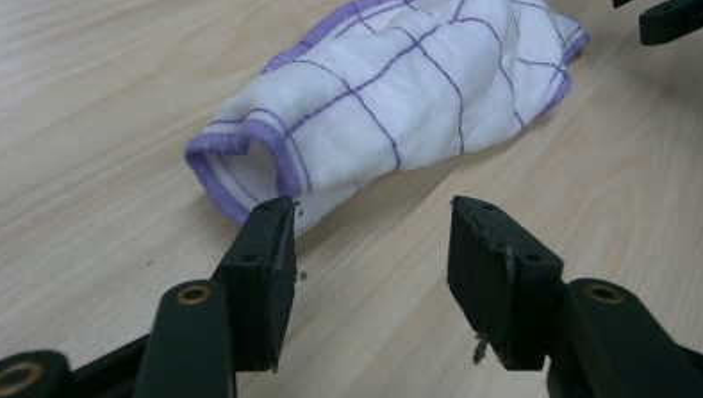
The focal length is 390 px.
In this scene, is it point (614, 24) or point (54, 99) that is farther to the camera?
point (614, 24)

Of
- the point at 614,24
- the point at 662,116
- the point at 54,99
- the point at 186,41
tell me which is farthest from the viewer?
the point at 614,24

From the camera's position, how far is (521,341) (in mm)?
73

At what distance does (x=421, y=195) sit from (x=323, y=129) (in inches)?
2.40

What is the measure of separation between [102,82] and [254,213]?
0.371 ft

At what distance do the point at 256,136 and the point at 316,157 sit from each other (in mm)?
22

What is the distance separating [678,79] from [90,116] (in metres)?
0.383

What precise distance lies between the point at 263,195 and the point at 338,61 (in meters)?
0.057

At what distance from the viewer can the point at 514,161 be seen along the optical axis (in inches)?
7.91

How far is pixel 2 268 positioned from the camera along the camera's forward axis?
0.114 metres

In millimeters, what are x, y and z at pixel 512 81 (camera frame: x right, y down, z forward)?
(81, -59, 195)

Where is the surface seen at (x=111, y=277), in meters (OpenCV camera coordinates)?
(-0.077, 0.025, 0.121)

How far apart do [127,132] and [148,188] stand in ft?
0.087

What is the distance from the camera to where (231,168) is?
0.441 ft

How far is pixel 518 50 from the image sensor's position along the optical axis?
0.202 meters

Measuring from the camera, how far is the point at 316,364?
126 millimetres

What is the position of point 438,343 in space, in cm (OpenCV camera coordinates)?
(3.1, 5.3, 14.2)

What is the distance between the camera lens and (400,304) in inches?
5.71

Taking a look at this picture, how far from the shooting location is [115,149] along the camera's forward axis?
0.142 m

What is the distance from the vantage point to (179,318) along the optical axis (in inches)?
2.41

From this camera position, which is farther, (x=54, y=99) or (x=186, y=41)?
(x=186, y=41)

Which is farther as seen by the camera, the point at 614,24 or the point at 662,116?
the point at 614,24

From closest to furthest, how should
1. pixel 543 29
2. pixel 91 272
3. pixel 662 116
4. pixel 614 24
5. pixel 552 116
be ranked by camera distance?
pixel 91 272, pixel 543 29, pixel 552 116, pixel 662 116, pixel 614 24
